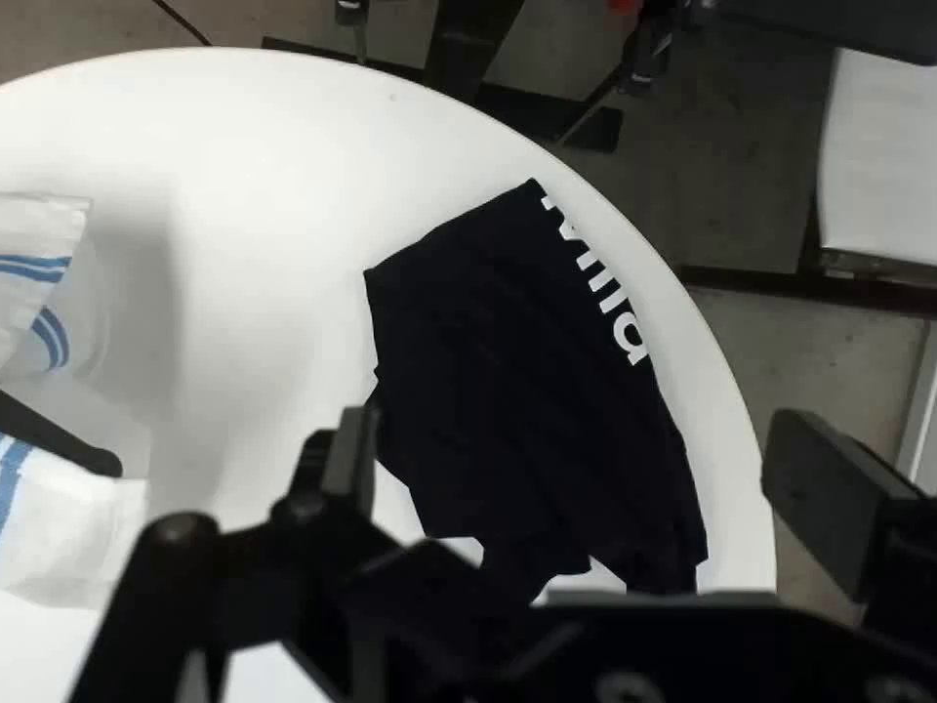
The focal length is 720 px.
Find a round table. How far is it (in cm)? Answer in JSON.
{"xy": [246, 128], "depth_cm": 56.1}
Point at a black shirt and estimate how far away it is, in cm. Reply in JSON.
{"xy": [509, 392], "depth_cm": 58.1}
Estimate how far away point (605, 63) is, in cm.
130.1
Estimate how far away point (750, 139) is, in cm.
133.3
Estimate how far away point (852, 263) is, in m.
0.933
